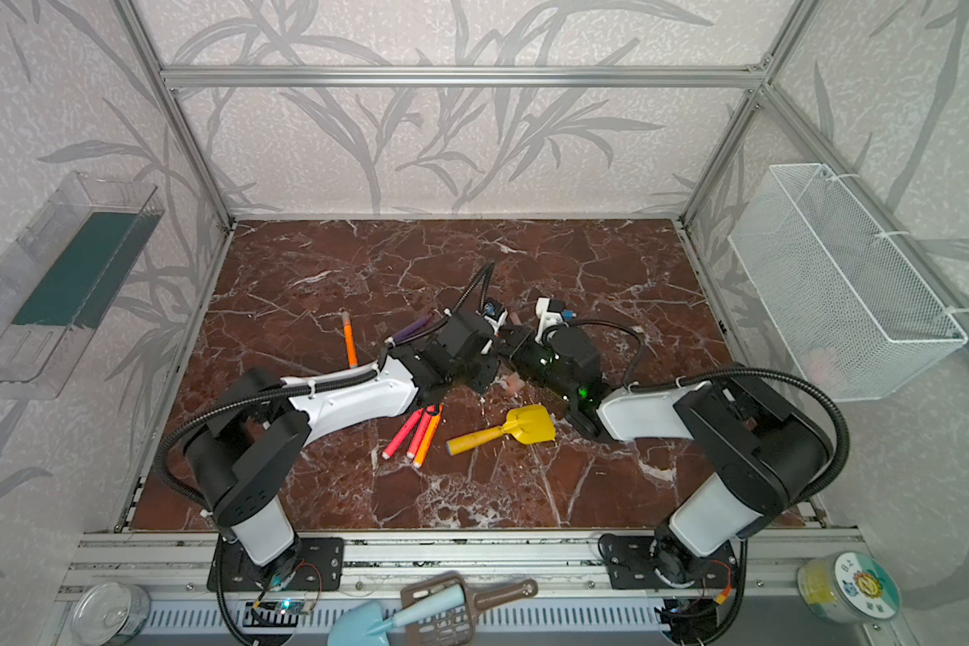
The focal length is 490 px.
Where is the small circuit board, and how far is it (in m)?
(293, 606), 0.717 m
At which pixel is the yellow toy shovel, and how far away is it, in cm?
(531, 424), 89.0 cm
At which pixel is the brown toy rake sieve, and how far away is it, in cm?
(417, 590), 72.9 cm
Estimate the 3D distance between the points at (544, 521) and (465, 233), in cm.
65.6
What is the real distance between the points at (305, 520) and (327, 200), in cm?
73.7
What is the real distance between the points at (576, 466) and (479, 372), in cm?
26.2
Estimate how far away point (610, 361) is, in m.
0.985
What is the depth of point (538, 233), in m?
1.218
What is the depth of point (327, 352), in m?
0.997
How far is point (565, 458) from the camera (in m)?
0.864
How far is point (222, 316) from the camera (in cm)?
105.4
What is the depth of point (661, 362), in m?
0.987
